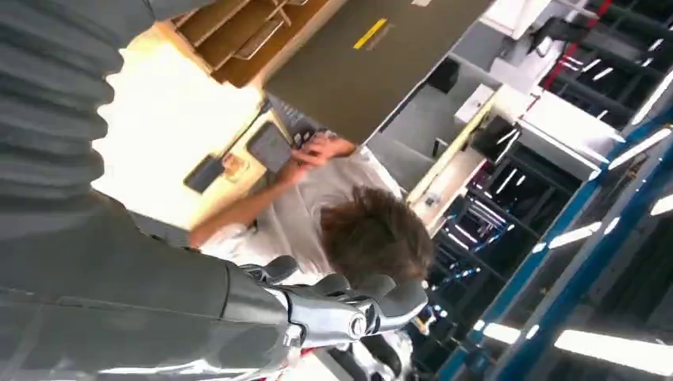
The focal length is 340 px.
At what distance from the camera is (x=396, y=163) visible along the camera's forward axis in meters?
2.79

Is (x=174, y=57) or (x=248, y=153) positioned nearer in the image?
(x=174, y=57)

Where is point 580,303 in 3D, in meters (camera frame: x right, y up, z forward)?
(2.469, -1.123, 3.445)

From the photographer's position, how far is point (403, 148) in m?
2.79

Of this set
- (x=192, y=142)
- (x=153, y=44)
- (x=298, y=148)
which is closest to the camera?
(x=153, y=44)

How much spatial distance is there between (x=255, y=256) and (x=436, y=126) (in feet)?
7.56

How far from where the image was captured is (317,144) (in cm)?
78.7

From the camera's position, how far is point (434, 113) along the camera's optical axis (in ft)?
9.01

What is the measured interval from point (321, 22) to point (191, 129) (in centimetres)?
30.0

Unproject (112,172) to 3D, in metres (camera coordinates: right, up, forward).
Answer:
(-0.316, 0.029, 0.479)

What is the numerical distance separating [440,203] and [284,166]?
2361 mm

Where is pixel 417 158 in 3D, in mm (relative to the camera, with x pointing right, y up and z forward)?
(646, 276, 2745)

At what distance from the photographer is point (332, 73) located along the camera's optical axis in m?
0.56

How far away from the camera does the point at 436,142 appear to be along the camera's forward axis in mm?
2690

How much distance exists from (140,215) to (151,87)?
237 millimetres

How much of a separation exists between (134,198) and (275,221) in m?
0.34

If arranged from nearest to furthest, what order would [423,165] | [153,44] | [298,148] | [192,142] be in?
[153,44], [192,142], [298,148], [423,165]

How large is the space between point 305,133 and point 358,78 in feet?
0.93

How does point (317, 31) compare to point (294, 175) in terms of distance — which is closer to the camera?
point (317, 31)

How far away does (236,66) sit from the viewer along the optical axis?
389mm

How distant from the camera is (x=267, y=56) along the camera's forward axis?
0.39 m

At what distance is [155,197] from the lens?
580 mm

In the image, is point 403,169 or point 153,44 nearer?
point 153,44
